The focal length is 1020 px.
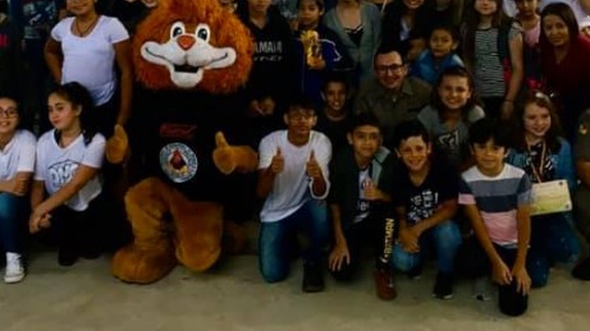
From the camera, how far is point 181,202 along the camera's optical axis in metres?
4.61

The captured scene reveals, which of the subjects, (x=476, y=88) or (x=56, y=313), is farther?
(x=476, y=88)

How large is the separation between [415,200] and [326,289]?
0.55 m

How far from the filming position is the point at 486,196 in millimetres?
4381

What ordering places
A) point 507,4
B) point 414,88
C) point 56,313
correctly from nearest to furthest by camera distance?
point 56,313 → point 414,88 → point 507,4

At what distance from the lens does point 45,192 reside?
15.3ft

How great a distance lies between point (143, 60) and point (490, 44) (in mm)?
1781

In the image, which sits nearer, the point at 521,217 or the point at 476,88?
the point at 521,217

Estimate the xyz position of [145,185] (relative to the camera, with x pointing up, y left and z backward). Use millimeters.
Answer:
(-95, 687, -4634)

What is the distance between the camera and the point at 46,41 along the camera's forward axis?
5.50 meters

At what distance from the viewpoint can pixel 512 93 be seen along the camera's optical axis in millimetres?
5152

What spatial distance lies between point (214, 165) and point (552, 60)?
185 cm

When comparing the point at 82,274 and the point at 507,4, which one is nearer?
the point at 82,274

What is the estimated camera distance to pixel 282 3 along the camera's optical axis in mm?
5881

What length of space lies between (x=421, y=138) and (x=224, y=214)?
1.04 meters

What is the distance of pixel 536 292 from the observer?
14.6 ft

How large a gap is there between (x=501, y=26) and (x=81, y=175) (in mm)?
2226

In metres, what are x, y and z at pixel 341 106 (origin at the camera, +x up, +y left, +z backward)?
(0.28, -0.22, -4.83)

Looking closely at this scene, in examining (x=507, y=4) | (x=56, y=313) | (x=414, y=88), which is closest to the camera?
(x=56, y=313)

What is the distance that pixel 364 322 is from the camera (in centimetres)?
412

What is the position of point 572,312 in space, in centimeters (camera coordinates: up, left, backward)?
(-59, -112, -425)

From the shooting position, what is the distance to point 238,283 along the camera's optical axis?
14.8 ft

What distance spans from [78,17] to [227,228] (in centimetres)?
125
